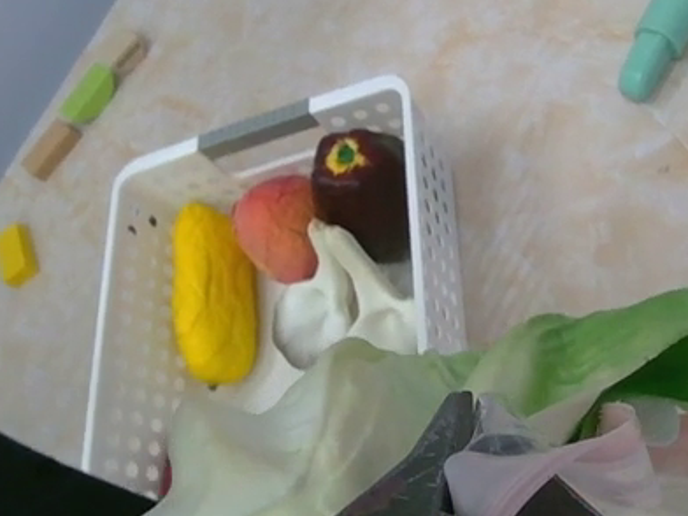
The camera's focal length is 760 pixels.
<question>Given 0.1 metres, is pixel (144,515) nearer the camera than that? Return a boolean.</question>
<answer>false</answer>
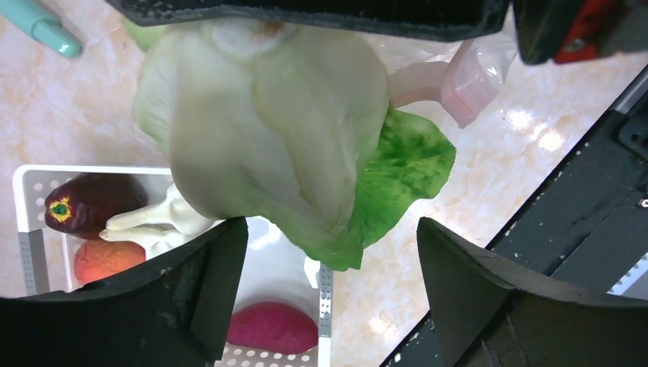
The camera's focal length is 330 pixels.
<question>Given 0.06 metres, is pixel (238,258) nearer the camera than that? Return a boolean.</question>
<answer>false</answer>
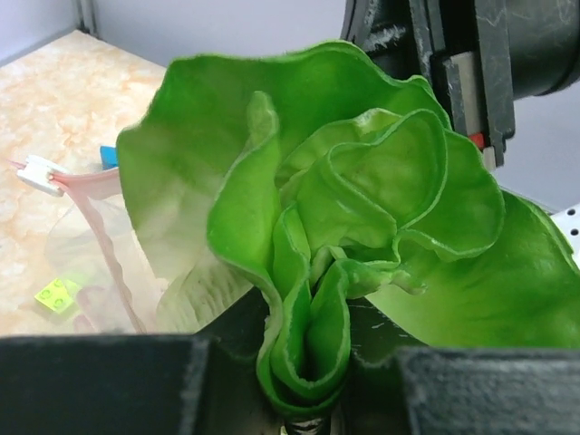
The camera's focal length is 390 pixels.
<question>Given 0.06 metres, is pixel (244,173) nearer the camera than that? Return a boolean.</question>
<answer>false</answer>
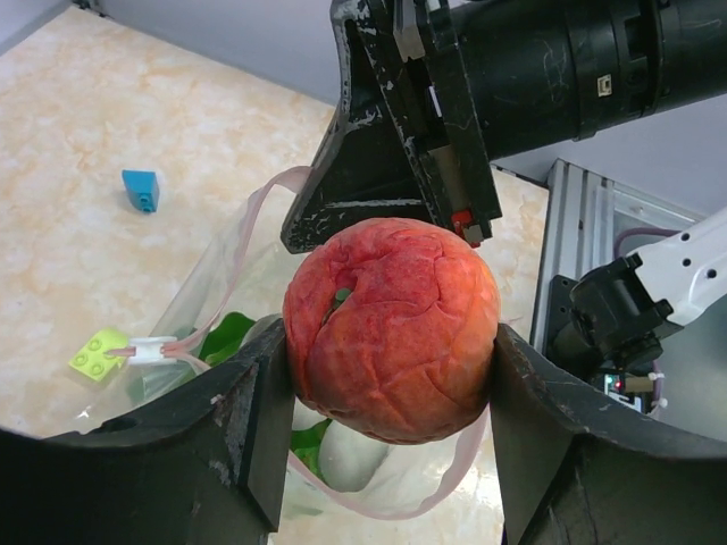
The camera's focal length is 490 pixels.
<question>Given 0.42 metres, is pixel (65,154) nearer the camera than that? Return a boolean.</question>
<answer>false</answer>
